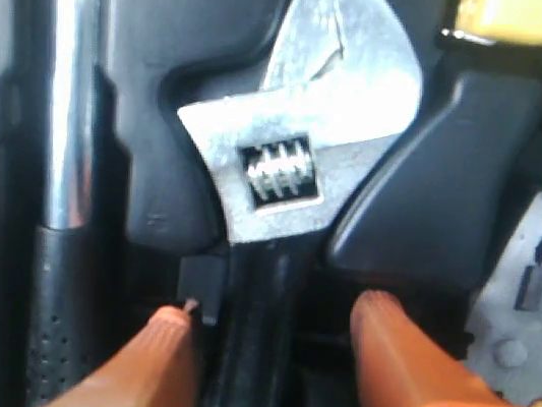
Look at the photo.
| the adjustable wrench @ (300, 170) depth from viewpoint | 0.107 m. |
| depth reading for point (175, 332) | 0.097 m. |
| camera depth of point (307, 103) | 0.101 m. |
